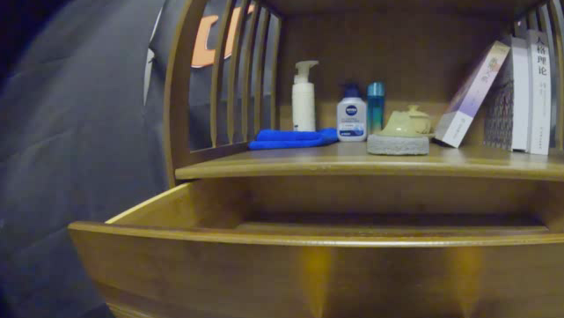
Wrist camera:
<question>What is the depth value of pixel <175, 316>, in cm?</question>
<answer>approximately 16.5 centimeters</answer>
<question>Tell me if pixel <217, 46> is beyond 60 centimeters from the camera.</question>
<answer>no</answer>
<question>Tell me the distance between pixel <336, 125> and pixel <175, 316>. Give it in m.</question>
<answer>approximately 0.545 meters</answer>
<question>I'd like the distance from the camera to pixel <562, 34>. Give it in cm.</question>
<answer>approximately 26.2 centimeters</answer>
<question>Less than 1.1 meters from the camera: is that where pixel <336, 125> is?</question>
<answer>yes</answer>
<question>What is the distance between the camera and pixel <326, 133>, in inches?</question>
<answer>approximately 23.4 inches</answer>
